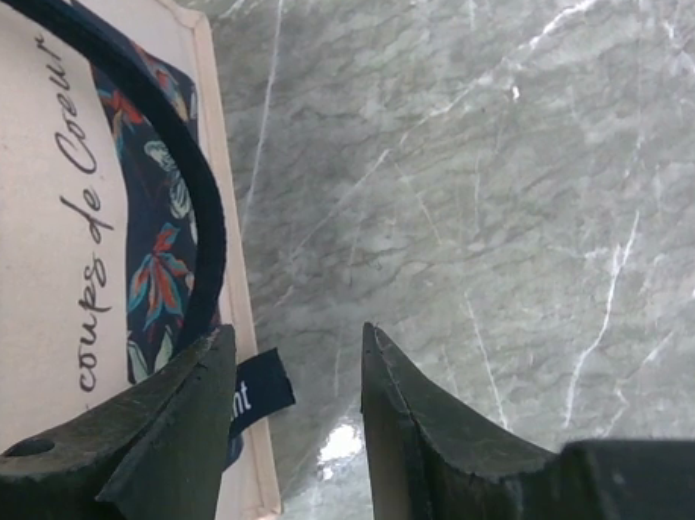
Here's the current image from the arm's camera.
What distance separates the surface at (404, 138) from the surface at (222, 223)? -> ~0.154 m
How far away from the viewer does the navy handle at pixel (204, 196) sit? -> ~0.263 m
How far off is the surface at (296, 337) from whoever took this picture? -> ~0.386 m
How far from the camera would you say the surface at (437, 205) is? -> ~0.373 m
